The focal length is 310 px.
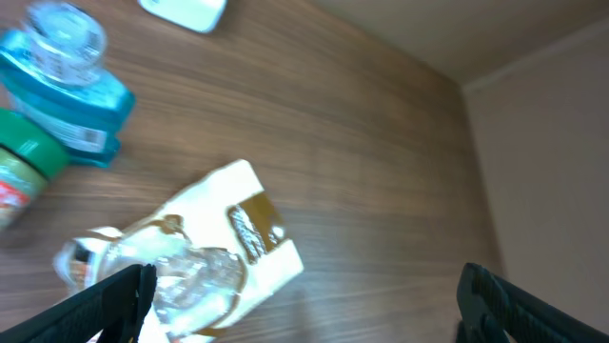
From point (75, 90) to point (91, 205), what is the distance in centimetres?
14.4

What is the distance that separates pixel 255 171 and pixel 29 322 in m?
0.34

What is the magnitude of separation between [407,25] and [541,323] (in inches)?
27.50

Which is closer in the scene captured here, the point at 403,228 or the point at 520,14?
the point at 403,228

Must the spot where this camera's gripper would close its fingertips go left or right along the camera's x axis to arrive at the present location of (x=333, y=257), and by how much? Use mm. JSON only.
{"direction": "right", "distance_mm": 42}

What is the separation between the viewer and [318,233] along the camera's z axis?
0.44m

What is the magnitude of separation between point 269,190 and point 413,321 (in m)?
0.34

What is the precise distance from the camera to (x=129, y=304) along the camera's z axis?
3.34 inches

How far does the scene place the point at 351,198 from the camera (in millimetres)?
497

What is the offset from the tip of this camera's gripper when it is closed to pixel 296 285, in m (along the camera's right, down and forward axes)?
(-0.010, 0.111, 0.299)

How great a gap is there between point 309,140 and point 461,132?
20.98 inches

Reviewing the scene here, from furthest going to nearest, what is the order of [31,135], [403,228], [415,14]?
[415,14]
[403,228]
[31,135]

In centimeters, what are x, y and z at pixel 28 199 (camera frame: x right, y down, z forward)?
(-20.5, 2.0, 22.5)

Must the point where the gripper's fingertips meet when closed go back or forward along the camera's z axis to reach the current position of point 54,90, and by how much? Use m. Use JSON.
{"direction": "forward", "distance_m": 0.081}

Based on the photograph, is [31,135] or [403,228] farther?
[403,228]

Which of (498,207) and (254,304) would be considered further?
(498,207)

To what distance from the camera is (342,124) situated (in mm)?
530

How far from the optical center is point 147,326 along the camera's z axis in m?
0.27

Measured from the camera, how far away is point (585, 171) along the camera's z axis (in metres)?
0.64

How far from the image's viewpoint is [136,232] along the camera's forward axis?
0.29m

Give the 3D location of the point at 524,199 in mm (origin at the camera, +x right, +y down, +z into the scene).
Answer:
(520, 65, 723)

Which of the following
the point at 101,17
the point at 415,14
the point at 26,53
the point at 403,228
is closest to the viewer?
the point at 26,53

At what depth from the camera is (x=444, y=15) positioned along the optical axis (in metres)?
0.62

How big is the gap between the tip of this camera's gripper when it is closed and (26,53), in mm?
188

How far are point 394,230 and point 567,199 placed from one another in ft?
1.41

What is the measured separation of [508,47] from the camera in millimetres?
723

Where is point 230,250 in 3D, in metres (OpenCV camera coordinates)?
(-0.079, 0.083, 0.330)
